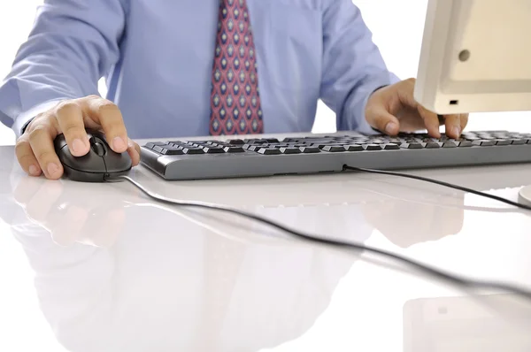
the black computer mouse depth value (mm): 715
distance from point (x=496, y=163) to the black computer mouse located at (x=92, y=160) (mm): 381
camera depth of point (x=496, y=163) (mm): 828
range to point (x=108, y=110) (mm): 745
